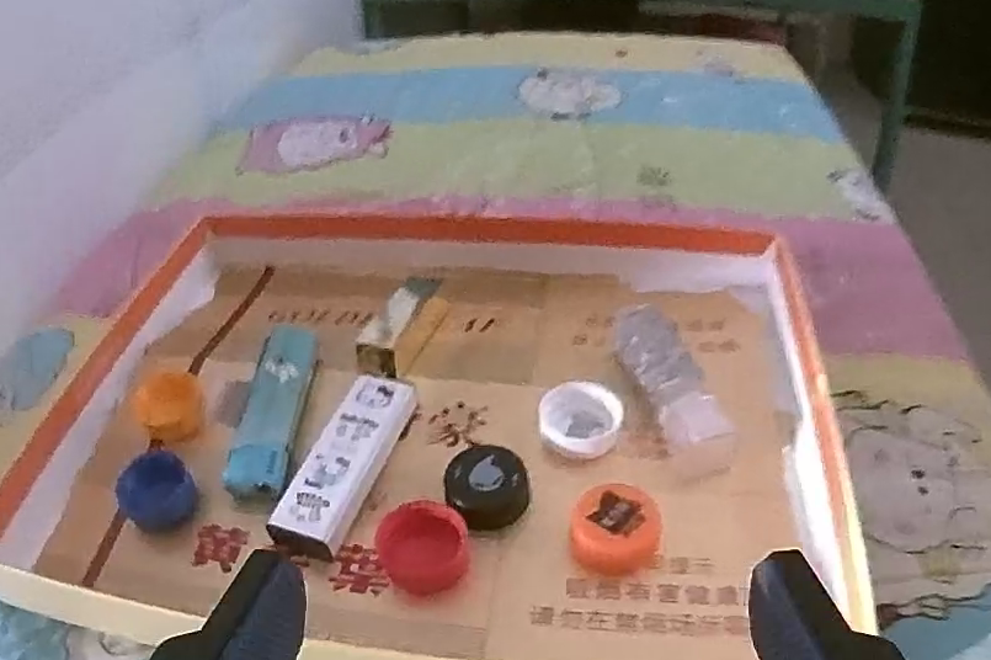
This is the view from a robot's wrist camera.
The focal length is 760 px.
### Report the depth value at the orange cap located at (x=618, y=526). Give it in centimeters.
24.0 cm

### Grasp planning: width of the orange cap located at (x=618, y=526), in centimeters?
2.9 cm

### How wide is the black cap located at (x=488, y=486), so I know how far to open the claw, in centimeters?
2.8 cm

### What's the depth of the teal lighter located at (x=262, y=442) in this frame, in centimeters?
27.1 cm

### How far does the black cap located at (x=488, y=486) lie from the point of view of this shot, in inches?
10.0 in

